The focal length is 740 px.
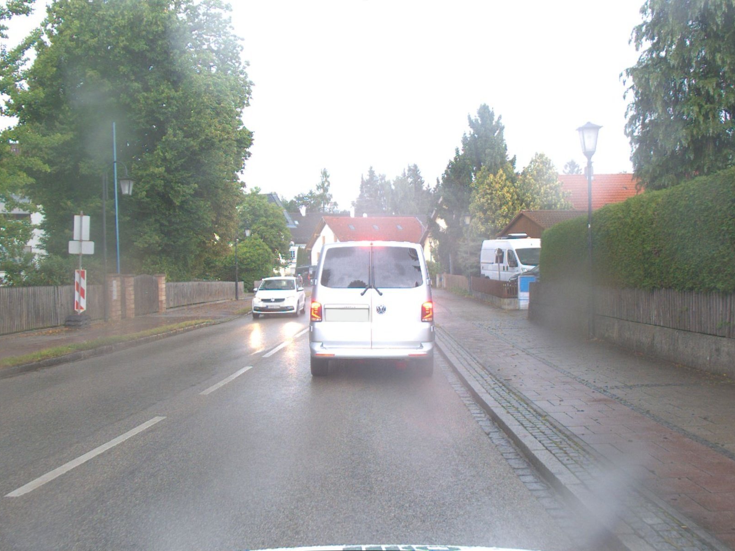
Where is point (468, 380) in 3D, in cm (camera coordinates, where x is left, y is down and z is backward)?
(-139, 138, -1022)

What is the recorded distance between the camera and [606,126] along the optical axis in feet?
48.7

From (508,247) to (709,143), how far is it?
19.1 metres

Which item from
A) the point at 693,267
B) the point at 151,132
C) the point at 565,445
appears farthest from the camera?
the point at 151,132

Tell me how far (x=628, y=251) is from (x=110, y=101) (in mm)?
20953

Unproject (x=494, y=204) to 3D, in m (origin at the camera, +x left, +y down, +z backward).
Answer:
(-7.21, -3.85, -42.01)

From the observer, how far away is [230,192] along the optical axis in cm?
3389

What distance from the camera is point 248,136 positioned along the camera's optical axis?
3959cm

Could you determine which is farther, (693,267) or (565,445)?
(693,267)

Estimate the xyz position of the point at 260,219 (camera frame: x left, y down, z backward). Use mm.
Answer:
(9646, -4854, -66881)

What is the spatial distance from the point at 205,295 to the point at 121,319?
12.8 meters

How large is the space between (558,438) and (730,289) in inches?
171

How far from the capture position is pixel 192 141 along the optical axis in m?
28.3

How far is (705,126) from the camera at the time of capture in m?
14.7

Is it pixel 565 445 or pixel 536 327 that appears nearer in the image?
pixel 565 445

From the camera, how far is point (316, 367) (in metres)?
10.3

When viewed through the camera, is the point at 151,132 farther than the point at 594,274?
Yes

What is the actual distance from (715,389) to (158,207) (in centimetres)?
2440

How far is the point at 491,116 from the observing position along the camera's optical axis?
153ft

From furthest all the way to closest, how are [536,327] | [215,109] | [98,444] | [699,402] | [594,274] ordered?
1. [215,109]
2. [536,327]
3. [594,274]
4. [699,402]
5. [98,444]

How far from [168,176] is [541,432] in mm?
23696

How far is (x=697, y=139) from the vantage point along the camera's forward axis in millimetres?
15270

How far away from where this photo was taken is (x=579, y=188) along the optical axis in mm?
50165
